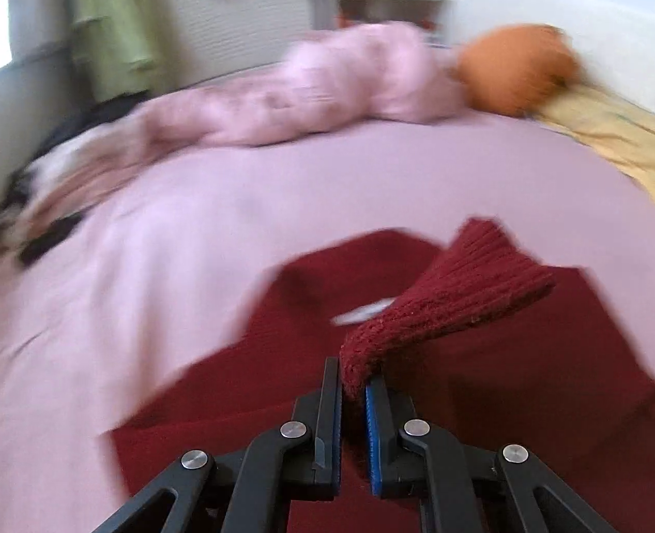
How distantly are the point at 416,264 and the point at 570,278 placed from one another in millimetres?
183

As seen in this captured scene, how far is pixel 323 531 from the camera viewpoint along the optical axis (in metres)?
0.166

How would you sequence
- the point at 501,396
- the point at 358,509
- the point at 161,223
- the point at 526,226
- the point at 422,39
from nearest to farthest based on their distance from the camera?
1. the point at 358,509
2. the point at 501,396
3. the point at 526,226
4. the point at 161,223
5. the point at 422,39

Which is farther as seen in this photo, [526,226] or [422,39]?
[422,39]

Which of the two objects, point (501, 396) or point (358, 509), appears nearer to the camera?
point (358, 509)

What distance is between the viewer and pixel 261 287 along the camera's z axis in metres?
0.358

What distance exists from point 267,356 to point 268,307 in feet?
0.180

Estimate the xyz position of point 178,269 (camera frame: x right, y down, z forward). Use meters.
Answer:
(-0.202, 0.003, 0.399)

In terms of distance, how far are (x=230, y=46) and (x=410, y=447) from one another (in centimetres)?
154.3

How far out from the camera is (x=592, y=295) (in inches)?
10.15

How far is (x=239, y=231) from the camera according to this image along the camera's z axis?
1.456 feet

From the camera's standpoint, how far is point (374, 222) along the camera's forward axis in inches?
16.51

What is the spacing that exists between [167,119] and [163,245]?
0.445m

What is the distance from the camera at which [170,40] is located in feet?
3.308

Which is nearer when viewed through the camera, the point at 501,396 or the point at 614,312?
the point at 501,396

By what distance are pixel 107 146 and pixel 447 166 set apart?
2.669 ft

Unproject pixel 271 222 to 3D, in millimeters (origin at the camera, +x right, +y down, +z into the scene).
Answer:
(-81, -63, 450)

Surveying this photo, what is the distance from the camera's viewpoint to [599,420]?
16.9 centimetres

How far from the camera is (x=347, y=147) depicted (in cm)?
61.1

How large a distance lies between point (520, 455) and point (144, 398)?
1.034 feet

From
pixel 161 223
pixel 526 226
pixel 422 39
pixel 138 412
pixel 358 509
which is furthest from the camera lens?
pixel 422 39

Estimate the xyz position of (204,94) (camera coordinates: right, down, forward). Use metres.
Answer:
(-0.324, -0.448, 0.702)

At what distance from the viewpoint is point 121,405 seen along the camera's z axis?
252mm
